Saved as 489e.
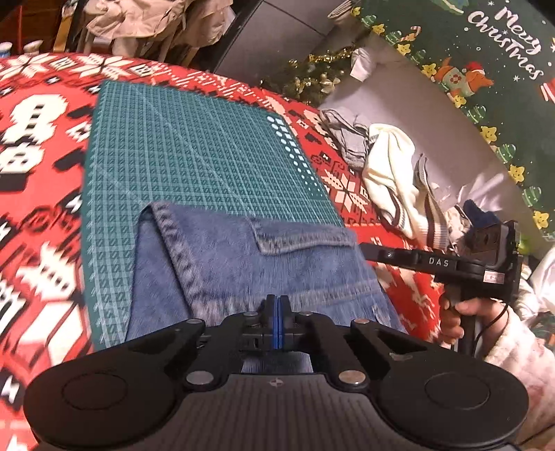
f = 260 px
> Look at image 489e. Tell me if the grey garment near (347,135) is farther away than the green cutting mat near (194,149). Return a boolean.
true
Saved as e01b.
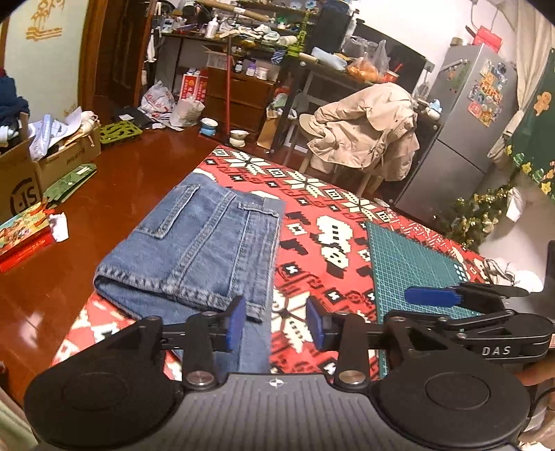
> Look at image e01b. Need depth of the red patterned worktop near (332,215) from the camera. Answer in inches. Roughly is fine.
Roughly 19in from the viewpoint.
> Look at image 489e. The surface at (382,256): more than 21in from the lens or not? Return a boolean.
false
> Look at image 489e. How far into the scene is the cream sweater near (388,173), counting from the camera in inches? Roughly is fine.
17in from the camera.
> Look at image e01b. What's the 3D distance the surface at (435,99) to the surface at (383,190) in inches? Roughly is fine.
Best guess: 32in.
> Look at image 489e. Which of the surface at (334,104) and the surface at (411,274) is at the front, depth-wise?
The surface at (411,274), I think.
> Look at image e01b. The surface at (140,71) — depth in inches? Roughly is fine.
Approximately 55in.
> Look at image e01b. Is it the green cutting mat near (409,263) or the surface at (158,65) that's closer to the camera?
The green cutting mat near (409,263), I think.
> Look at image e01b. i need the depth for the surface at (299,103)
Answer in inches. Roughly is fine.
Its depth is about 64in.
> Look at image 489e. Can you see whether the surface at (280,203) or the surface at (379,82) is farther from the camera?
I'd go with the surface at (379,82).
